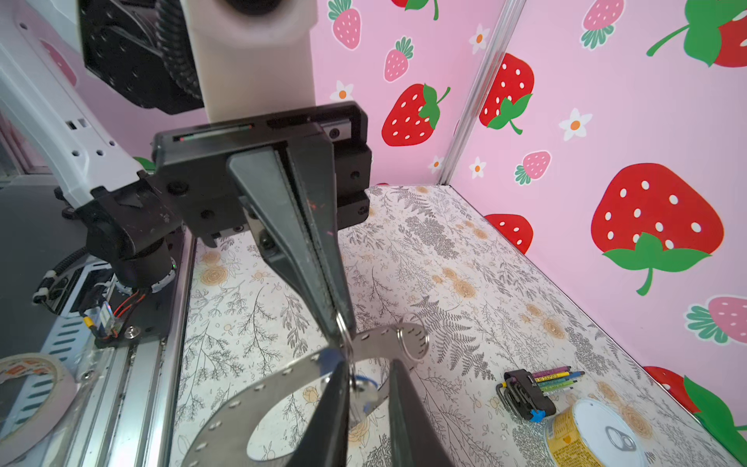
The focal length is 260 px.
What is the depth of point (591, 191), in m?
0.554
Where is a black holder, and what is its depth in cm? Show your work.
Position in the image: (522, 397)
Opposite edges: (509, 409), (538, 386)
Size in the image = √((538 − 509)² + (409 − 386)²) = 37 px
Real size ≈ 5.3 cm
Depth = focal length × real size / size in the image = 260 × 5.3 / 37 = 37.2 cm
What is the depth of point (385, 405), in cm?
32.9
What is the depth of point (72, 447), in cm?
24.4
